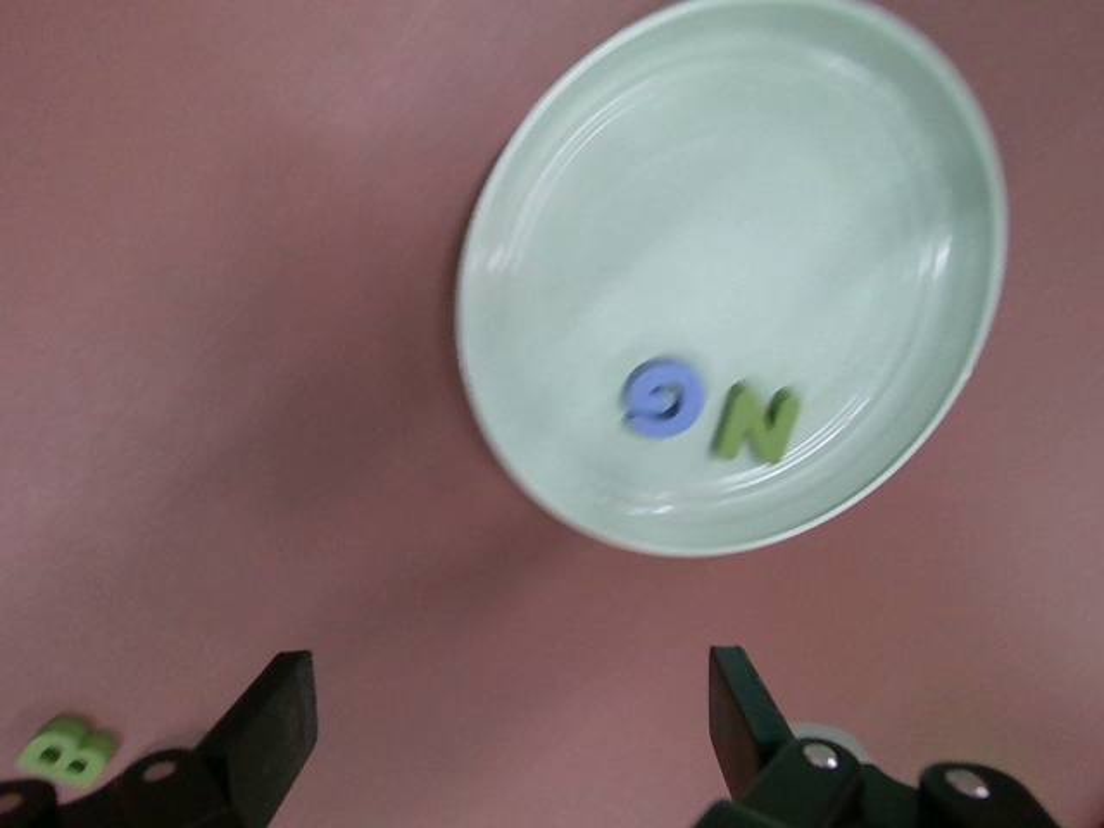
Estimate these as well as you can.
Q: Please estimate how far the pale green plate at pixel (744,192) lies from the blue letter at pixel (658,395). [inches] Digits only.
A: 3.2
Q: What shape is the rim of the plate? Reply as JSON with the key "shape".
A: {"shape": "round"}
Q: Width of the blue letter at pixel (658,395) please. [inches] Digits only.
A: 1.3
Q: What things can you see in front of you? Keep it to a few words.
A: Plate, three toy letters, gripper fingers
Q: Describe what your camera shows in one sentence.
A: A pale green plate holding a blue letter and a green letter sits on a pinkish-brown surface, with another green letter off the plate near my dark gripper fingers.
